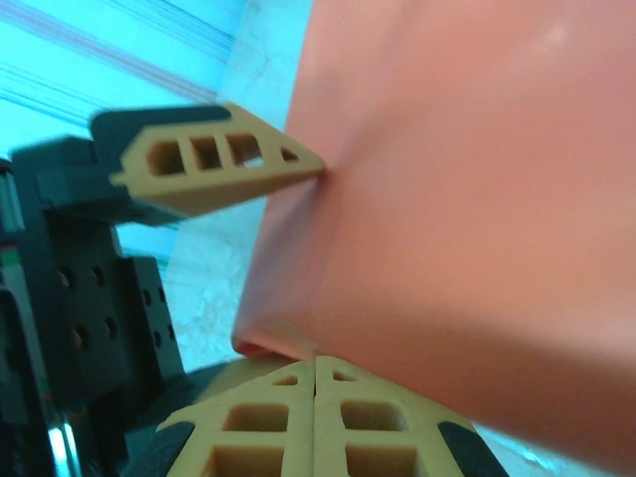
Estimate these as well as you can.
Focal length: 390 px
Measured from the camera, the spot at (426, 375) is 79 mm away.
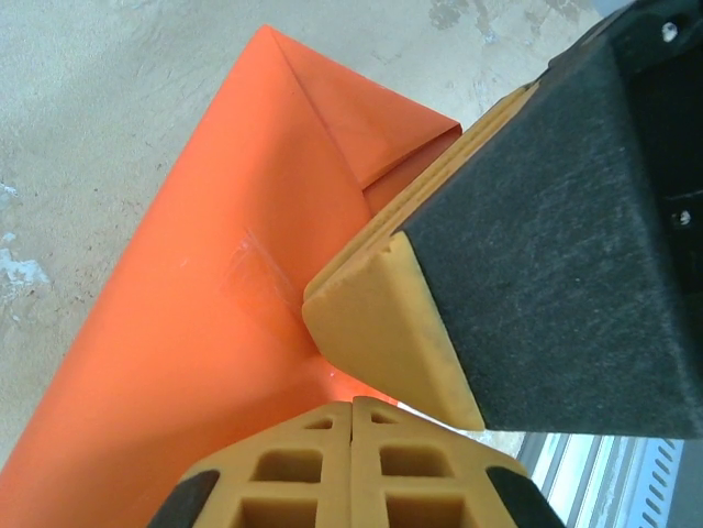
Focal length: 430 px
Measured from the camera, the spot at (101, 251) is 222 mm away.
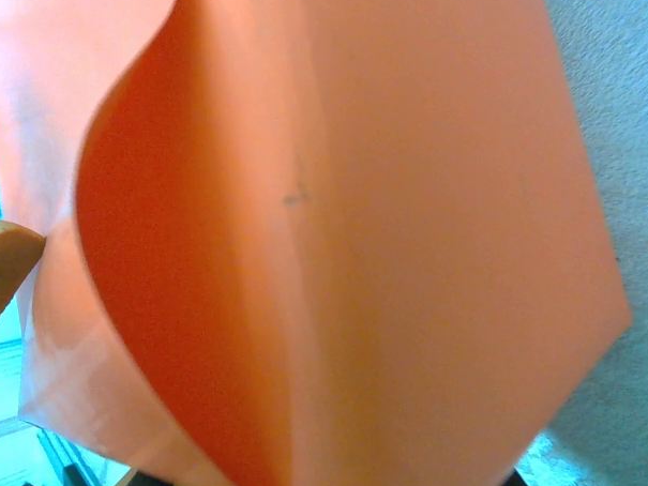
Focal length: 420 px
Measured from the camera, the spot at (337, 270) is 57 mm away.
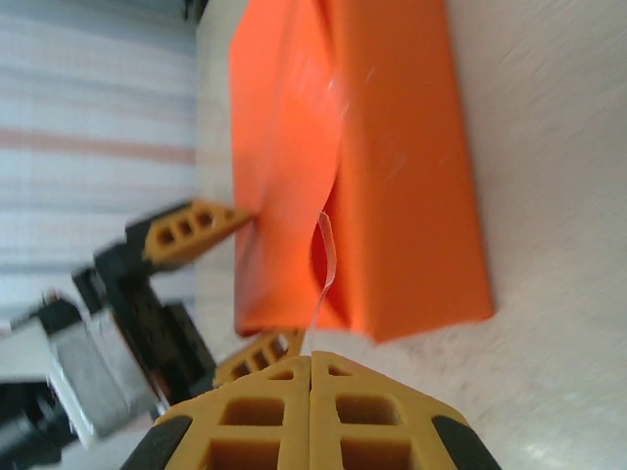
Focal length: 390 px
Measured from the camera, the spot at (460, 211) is 165 mm away.
